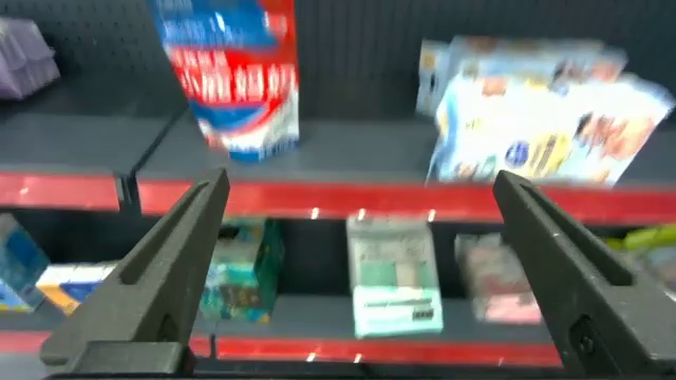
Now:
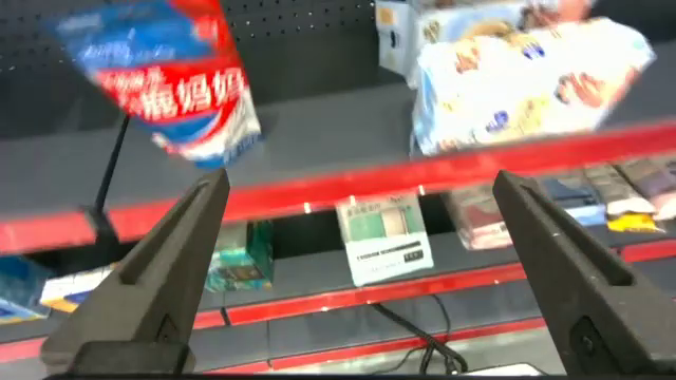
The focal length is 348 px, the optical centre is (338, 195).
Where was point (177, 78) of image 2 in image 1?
[238, 65]
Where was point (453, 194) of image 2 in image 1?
[470, 259]
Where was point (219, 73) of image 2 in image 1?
[276, 68]
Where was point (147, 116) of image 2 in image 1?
[204, 97]
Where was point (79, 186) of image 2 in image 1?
[119, 156]
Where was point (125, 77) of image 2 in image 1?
[192, 55]
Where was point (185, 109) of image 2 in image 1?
[239, 96]
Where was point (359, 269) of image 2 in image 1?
[363, 318]
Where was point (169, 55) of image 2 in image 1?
[239, 40]
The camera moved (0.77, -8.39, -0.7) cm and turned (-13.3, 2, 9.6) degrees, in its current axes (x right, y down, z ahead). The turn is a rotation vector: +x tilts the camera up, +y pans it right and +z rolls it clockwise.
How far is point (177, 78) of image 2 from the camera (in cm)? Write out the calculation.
Same point in image 1: (238, 65)
Lens distortion: small
Corrected for the turn = (238, 65) rotated by (13.3, -2, -9.6) degrees = (181, -16)
Disparity in y = -16 - 78 = -94 px
Pixels from centre = -16 - 195 = -211 px
Depth = (focal length * move down - pixels from centre * move ahead) / disparity = (348 * (-8.39) - (-211) * (-0.7)) / (-94) = (-2919.72 - 147.7) / (-94) = -3067.42 / (-94) = 32.6 cm
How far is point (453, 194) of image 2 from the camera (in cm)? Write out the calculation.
Same point in image 1: (470, 259)
Lens distortion: small
Corrected for the turn = (470, 259) rotated by (13.3, -2, -9.6) degrees = (457, 156)
Disparity in y = 156 - 194 = -38 px
Pixels from centre = 156 - 195 = -39 px
Depth = (focal length * move down - pixels from centre * move ahead) / disparity = (348 * (-8.39) - (-39) * (-0.7)) / (-38) = (-2919.72 - 27.3) / (-38) = -2947.02 / (-38) = 77.6 cm
